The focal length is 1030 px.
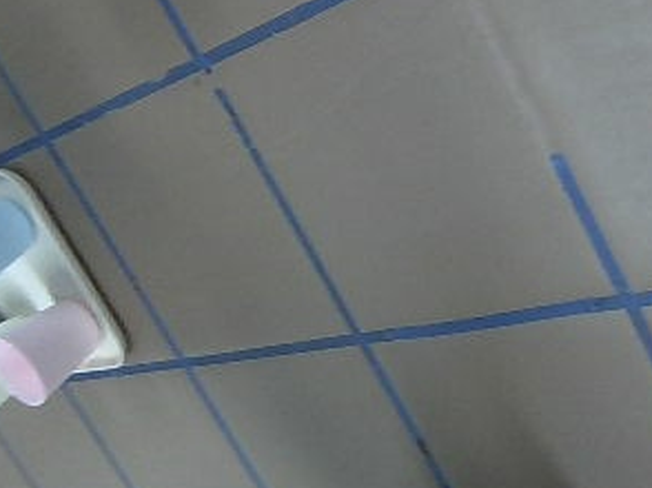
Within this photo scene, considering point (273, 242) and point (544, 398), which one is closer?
point (544, 398)

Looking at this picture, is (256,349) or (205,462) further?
(205,462)

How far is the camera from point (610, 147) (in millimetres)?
564

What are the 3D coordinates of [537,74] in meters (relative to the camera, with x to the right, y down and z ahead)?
(0.119, -0.095, 0.567)

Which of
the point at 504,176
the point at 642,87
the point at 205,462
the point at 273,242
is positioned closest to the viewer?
the point at 642,87

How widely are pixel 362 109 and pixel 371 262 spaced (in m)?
0.12

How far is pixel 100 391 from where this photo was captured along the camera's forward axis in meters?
1.10

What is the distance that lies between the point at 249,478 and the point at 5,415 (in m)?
0.42

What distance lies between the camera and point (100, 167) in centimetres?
88.5

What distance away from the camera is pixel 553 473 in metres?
0.74

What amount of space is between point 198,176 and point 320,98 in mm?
164

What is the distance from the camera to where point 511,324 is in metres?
0.69

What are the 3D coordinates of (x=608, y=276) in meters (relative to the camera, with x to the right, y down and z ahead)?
(0.170, 0.020, 0.614)

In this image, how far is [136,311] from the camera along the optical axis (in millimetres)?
973

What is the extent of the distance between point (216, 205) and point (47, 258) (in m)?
0.27

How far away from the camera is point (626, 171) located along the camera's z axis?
22.33 inches

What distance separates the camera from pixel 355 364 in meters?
0.81

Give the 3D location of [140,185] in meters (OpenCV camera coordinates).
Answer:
(-0.152, -0.049, 0.862)

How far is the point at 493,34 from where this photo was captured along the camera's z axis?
0.57 meters

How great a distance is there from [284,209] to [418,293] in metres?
0.12

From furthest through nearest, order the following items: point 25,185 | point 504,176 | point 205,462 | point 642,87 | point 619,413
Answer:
point 205,462 → point 25,185 → point 619,413 → point 504,176 → point 642,87

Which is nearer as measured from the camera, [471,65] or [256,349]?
[471,65]

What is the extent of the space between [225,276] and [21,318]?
34.5cm
